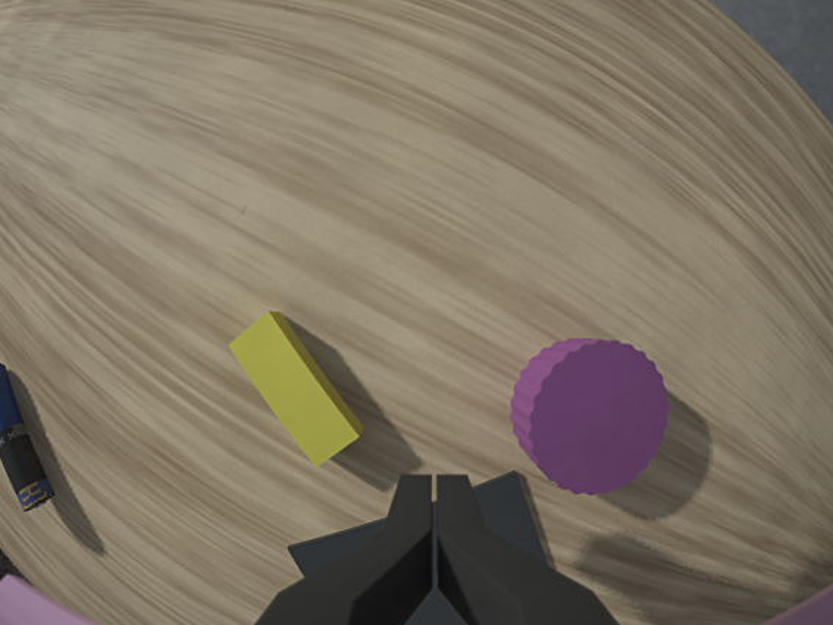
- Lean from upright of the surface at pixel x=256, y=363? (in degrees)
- 90 deg.
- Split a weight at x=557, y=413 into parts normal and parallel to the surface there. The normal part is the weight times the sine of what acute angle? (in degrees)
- 90 deg.
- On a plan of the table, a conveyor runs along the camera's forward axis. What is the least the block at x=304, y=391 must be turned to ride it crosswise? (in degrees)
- 54 deg.
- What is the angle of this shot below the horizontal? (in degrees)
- 88 deg.
